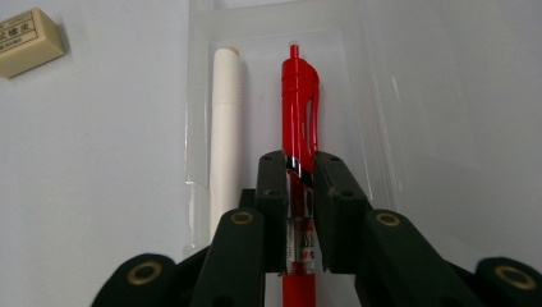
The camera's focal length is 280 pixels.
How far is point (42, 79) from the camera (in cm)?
14.0
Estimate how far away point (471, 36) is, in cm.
12.5
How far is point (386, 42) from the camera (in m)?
0.128
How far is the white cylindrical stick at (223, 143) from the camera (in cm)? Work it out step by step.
Physical size ≈ 1.2 cm
Endpoints: (211, 143), (241, 144)
Apparent size = √((241 - 211)² + (144 - 143)²) = 30 px
Distance from the camera = focal length · physical size / apparent size = 280 · 1.2 / 30 = 11.2 cm
